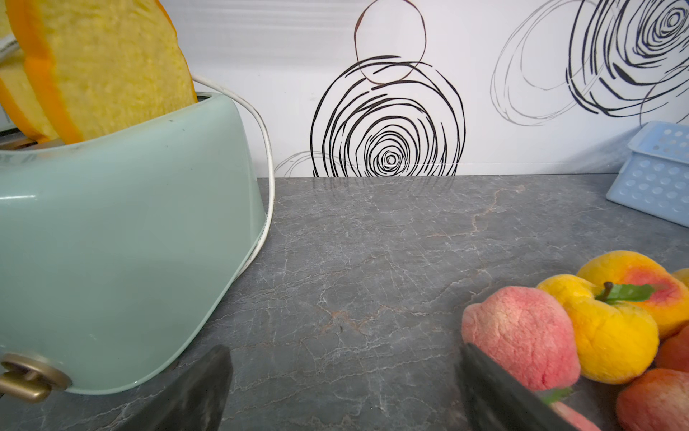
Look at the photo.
Relative to the gripper, how far over to the left or right is the fuzzy pink peach seen at x=522, y=336?
A. 4.7 in to the right
B. 4.7 in to the left
Answer: A
What's the approach distance from the fingertips to the fuzzy pink peach seen at x=522, y=336?
A. 1.8 in
B. 1.0 in
Answer: A
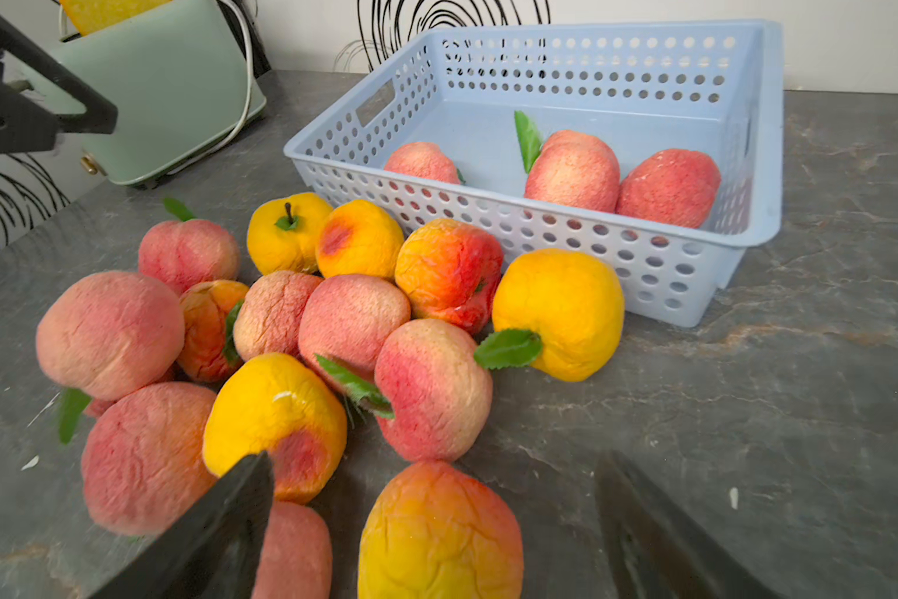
Relative to the gripper, how far over to the left or right is the orange-red peach? (Unit: inches)
Answer: 0.1 in to the right
What's the approach distance from the fingertips to the orange-red peach?
A. 0.9 in
B. 1.3 in
Answer: A
